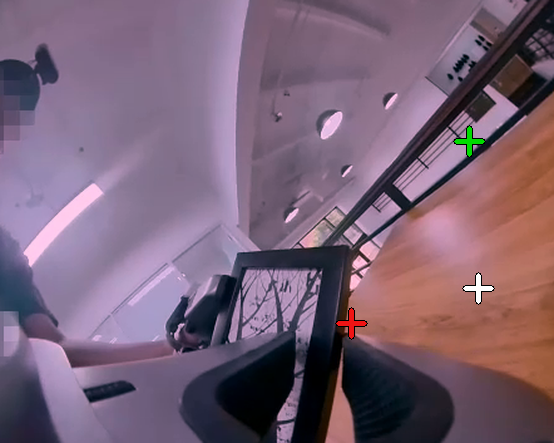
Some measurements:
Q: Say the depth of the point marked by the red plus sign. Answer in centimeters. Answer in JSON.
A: {"answer_cm": 43}
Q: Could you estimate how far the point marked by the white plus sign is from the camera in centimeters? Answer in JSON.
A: {"answer_cm": 16}
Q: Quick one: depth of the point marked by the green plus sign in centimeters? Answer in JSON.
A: {"answer_cm": 302}
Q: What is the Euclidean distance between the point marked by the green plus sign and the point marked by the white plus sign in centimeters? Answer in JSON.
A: {"answer_cm": 558}
